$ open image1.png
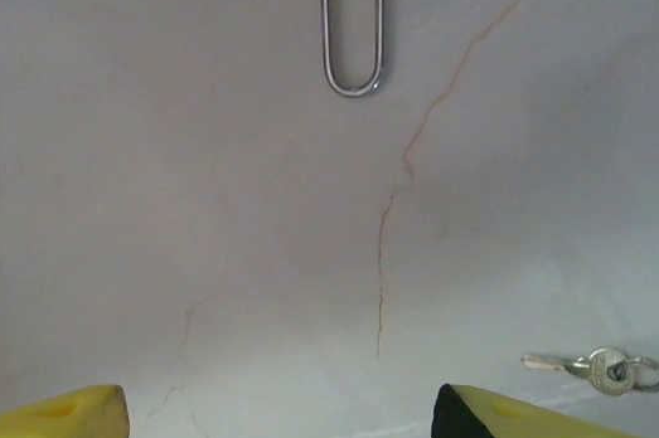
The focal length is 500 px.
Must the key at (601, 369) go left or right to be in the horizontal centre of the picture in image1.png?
left

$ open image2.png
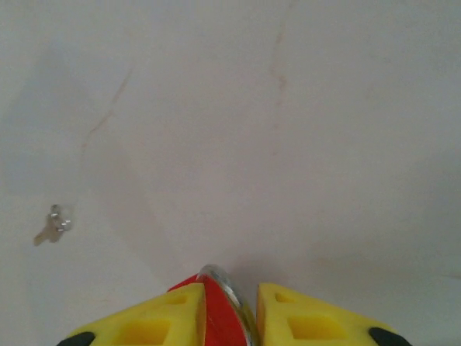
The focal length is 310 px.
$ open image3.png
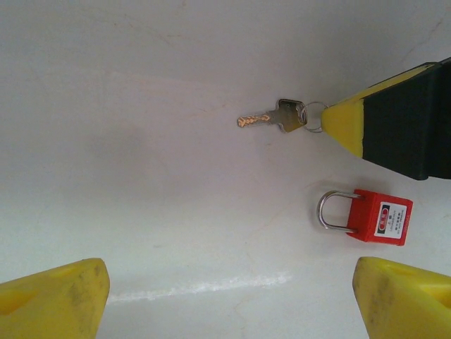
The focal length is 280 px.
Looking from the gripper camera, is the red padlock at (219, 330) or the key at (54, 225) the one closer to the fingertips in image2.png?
the red padlock

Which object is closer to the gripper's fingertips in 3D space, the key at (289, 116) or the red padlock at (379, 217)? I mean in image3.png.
the key

